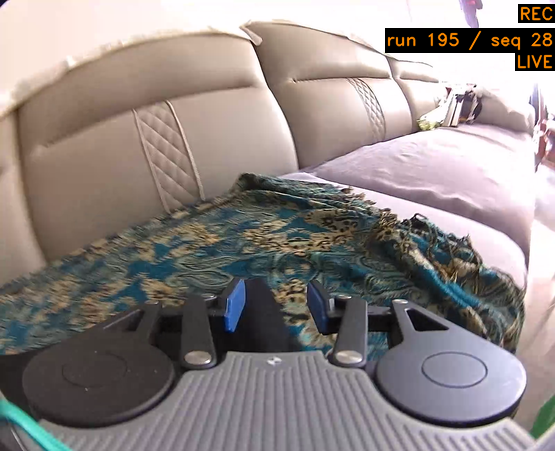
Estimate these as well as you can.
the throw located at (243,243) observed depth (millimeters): 295
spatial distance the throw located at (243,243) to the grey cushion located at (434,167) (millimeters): 453
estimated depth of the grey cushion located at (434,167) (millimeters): 486
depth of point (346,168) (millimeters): 590
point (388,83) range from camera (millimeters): 863
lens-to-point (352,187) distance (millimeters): 482
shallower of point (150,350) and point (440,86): point (150,350)
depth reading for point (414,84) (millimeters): 980
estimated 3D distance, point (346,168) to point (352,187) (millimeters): 124
